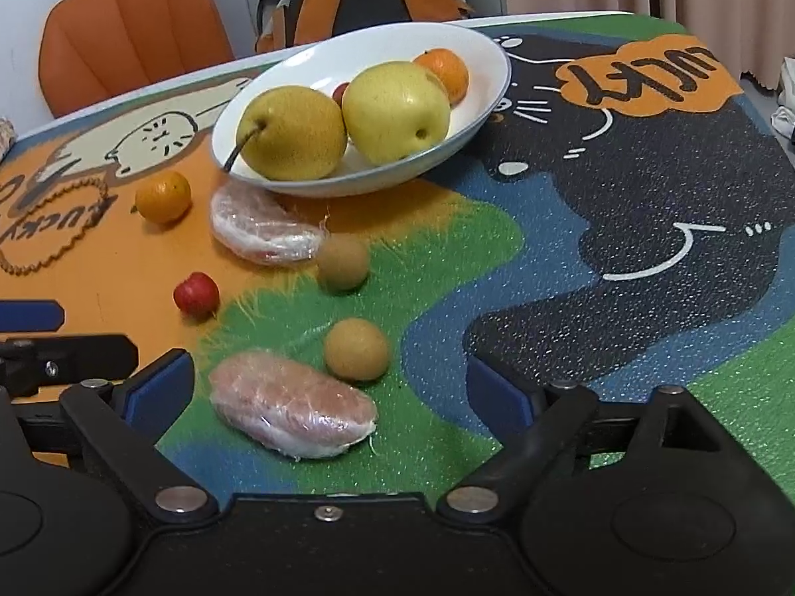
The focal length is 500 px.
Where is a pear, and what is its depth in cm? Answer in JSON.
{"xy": [293, 136], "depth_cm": 25.8}
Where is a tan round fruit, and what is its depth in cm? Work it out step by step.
Location: (356, 346)
Edge pixels: (323, 349), (389, 349)
Size in pixels = 389 − 323 = 66 px
True size ≈ 2.8 cm
Depth = focal length × true size ÷ size in pixels = 500 × 2.8 ÷ 66 = 21.2 cm
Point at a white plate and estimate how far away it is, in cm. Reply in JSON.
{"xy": [334, 61], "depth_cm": 39.5}
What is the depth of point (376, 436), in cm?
18.9
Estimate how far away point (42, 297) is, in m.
0.342
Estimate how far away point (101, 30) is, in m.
1.059
